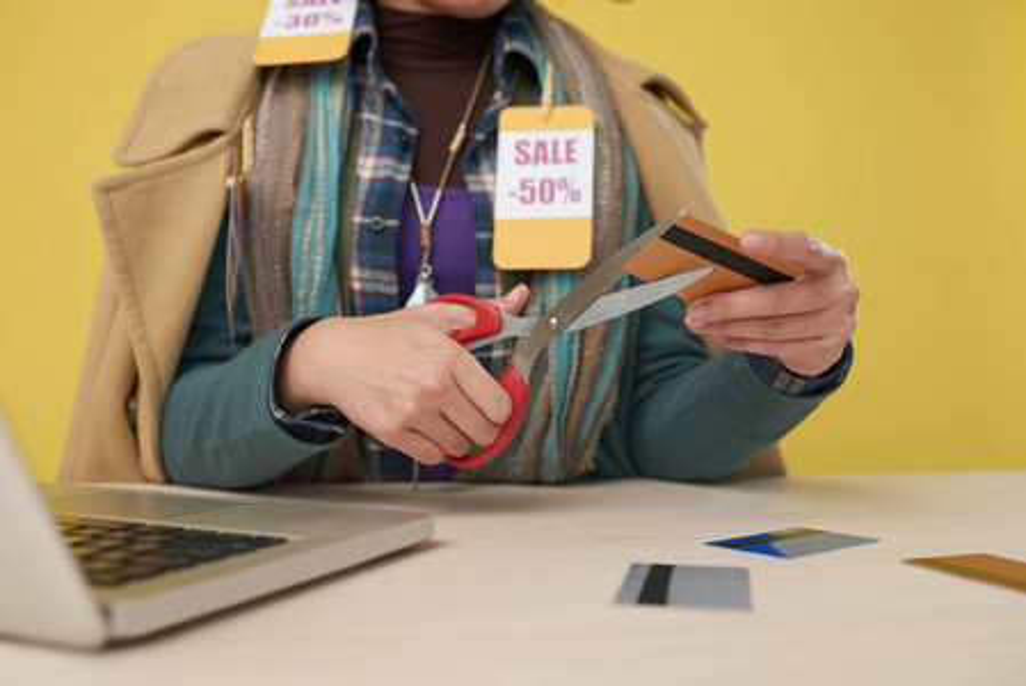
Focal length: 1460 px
more distant: the blue credit card near (791, 543) or the sale tag near (544, 188) ... the sale tag
the sale tag near (544, 188) grasp width ... 6.7 cm
the credit card being cut real-world length ... 9.0 cm
length of the scissors ... 19.2 cm
larger object (the blue credit card near (791, 543) vs the sale tag near (544, 188)) ... the sale tag
the credit card being cut depth (from camera) ... 75.5 cm
